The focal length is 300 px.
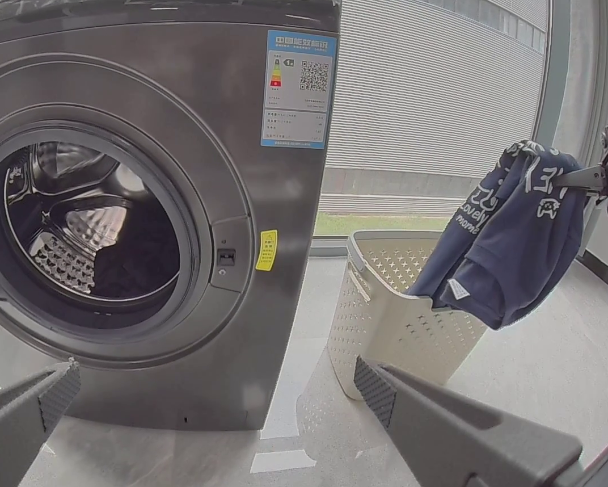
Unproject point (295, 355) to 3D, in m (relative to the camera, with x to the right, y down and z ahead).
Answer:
(-0.013, 0.308, 0.809)

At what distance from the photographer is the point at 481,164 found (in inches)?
55.48

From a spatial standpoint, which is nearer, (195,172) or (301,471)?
(195,172)

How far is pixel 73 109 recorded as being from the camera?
0.211m

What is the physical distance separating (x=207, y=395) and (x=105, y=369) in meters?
0.183

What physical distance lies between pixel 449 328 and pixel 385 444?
0.955 ft

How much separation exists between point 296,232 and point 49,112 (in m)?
0.300

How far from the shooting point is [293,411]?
658 mm

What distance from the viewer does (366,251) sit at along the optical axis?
76.1 cm

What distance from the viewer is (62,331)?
339mm

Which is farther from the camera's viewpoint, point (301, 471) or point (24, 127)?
point (301, 471)

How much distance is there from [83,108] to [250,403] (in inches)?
21.17

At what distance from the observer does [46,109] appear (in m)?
0.201

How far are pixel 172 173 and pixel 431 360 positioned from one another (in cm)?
68.5

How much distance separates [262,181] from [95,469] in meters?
0.632

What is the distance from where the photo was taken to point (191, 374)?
17.12 inches

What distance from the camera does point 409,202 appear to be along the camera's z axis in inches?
54.22

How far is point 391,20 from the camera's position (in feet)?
3.120

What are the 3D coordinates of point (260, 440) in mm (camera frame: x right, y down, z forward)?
(-69, 426, 580)

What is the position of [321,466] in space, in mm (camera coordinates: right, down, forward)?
(63, 463, 557)

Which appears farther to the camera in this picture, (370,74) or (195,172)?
(370,74)

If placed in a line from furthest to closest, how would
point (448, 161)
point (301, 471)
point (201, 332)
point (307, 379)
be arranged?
point (448, 161) > point (307, 379) > point (301, 471) > point (201, 332)

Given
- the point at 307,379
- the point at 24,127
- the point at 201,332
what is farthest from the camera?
the point at 307,379
